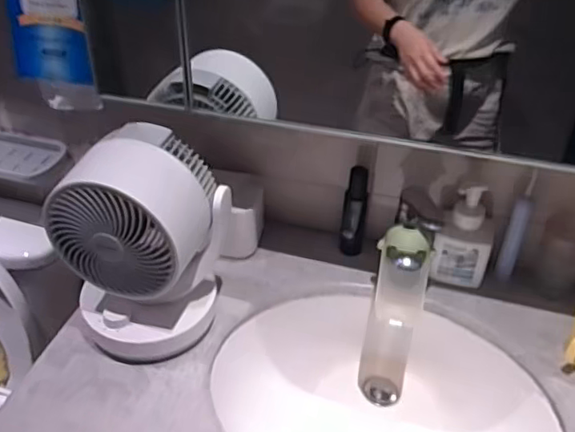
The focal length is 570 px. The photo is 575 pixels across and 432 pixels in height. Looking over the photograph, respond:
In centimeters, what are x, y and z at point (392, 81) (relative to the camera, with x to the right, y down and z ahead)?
(26.6, -34.6, 147.2)

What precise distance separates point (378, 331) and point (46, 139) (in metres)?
0.755

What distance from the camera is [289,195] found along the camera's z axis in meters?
1.133

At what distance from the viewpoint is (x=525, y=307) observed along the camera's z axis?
947 millimetres

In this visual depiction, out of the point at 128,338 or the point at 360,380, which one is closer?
the point at 128,338

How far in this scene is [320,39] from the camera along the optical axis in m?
2.665

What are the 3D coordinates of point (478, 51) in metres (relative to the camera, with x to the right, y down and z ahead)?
(0.451, -0.391, 1.376)

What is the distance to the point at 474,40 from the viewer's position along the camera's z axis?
1368 mm

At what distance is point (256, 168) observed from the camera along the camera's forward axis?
1097mm

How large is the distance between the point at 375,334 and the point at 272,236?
29.0cm

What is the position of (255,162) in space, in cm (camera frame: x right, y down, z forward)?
(-6.4, -10.4, 109.3)

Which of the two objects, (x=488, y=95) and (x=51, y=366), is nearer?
(x=51, y=366)

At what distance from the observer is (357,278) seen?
0.996m

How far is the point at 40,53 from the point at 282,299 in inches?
22.02

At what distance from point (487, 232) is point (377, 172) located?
8.19 inches

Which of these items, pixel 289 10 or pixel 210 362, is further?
pixel 289 10

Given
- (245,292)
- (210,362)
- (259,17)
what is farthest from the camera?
(259,17)

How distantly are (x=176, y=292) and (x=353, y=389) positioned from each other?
0.375 metres

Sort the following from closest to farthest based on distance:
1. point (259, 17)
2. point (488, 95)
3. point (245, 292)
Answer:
point (245, 292)
point (488, 95)
point (259, 17)

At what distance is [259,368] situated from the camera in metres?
0.920

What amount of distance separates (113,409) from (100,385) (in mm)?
51

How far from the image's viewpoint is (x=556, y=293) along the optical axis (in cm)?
92.9

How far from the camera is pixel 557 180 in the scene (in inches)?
33.58
